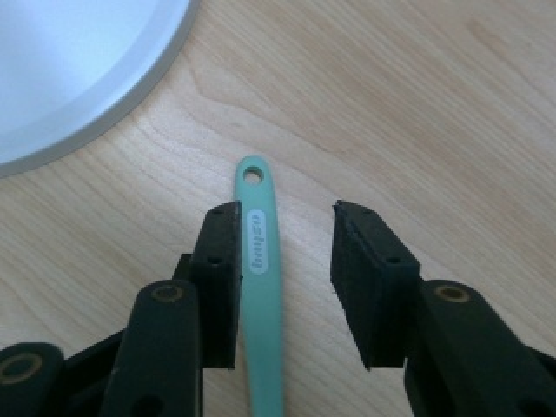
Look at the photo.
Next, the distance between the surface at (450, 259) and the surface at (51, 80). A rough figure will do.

18 centimeters

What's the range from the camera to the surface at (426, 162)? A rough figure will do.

16 centimeters

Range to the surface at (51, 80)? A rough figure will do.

14 centimeters

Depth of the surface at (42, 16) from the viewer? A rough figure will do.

14 centimeters

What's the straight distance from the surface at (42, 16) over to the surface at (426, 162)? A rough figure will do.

17 centimeters

